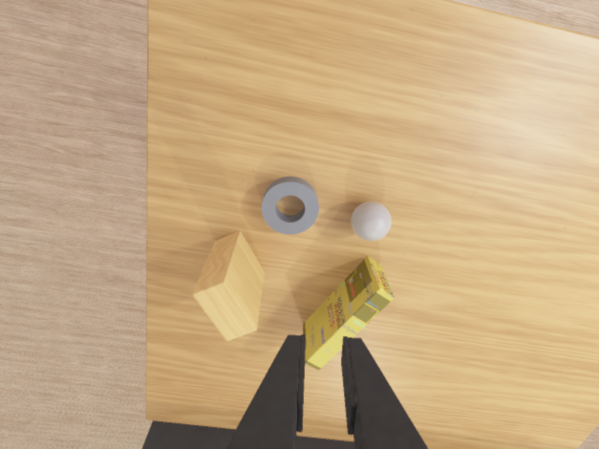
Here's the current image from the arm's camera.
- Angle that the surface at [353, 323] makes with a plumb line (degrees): 89°
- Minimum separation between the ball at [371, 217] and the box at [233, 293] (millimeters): 121 mm
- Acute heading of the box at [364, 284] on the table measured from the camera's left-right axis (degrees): 54°
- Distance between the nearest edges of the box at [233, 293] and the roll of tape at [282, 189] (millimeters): 38 mm
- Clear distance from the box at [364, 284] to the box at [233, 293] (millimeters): 89 mm
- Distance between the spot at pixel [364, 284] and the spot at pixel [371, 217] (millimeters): 83 mm
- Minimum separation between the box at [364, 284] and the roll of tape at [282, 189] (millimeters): 86 mm
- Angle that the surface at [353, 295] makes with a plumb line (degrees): 0°
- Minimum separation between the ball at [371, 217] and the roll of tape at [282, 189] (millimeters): 37 mm
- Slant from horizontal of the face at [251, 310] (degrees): 90°
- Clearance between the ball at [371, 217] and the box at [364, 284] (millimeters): 35 mm
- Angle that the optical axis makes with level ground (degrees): 64°
